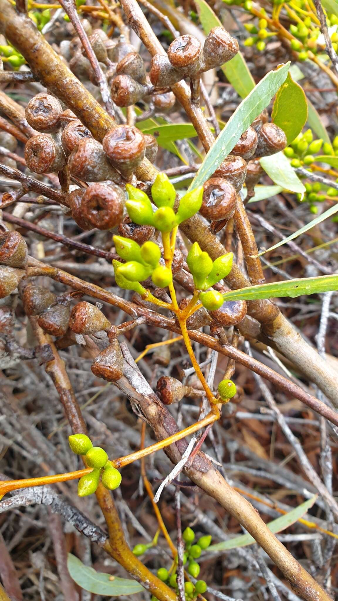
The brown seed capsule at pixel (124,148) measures 1.3 cm across.
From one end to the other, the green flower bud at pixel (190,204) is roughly 1.1 cm.
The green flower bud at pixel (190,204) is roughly 0.5 cm across.
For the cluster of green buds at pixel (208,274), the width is 1.0 cm.
